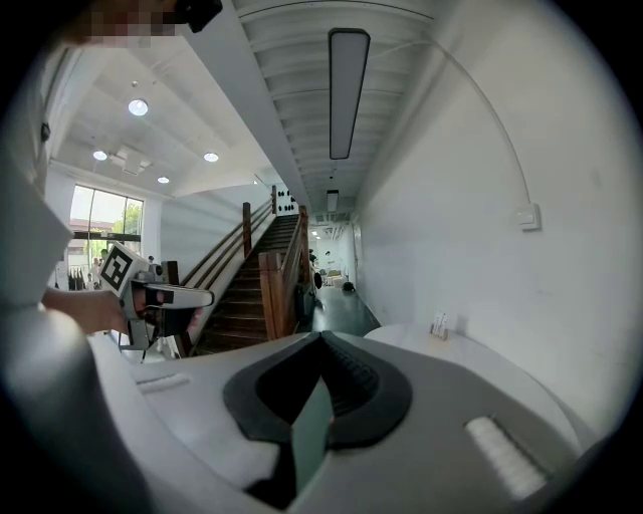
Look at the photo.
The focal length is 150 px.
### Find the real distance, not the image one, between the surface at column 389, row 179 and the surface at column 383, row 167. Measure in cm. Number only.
26.1

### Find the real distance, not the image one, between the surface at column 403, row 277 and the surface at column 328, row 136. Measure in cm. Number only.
183.8

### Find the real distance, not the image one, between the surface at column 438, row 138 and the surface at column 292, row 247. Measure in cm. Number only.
206.1

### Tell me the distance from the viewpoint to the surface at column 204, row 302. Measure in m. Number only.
0.193

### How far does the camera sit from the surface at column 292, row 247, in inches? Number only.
88.3

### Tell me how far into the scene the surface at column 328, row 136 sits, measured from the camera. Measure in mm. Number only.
1520

